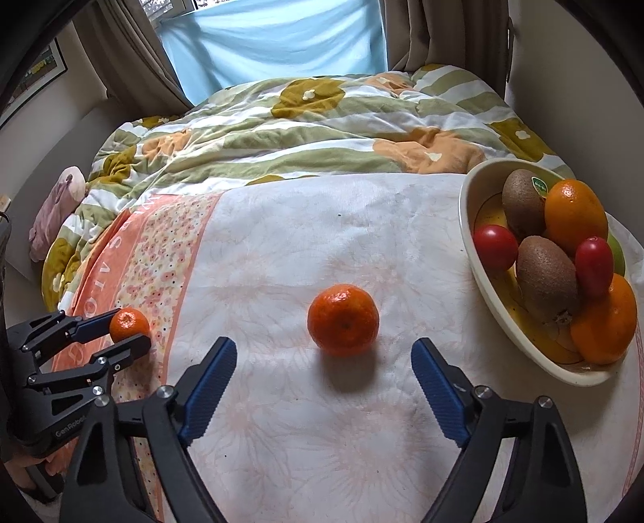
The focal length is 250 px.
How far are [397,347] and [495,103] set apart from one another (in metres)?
0.925

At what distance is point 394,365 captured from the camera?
0.430 ft

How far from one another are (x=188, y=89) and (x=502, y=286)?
1.630 meters

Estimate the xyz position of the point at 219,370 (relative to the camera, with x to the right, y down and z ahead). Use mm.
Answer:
(-42, 39, 89)

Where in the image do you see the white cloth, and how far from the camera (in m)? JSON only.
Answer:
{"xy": [322, 241], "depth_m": 0.182}

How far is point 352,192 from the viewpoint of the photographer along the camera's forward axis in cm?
20.3

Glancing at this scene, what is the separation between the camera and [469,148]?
1.462ft

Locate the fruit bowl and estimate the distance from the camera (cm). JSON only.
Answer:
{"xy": [470, 257], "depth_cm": 12.0}

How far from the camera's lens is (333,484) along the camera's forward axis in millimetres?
101

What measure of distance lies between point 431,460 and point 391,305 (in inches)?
3.96

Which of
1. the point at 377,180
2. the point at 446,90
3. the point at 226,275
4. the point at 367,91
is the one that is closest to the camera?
the point at 226,275

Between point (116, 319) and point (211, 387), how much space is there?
13.7 centimetres

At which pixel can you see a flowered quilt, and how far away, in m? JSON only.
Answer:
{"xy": [302, 132], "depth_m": 0.574}

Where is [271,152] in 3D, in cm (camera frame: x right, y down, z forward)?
(-13.4, -32.3, 58.3)

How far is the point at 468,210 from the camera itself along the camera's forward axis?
0.465ft

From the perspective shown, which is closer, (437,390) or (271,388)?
(437,390)

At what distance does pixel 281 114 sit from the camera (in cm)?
65.5

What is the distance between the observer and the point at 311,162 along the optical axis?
0.507 m

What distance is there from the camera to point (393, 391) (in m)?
0.124

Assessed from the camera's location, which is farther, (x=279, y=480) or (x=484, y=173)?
(x=484, y=173)
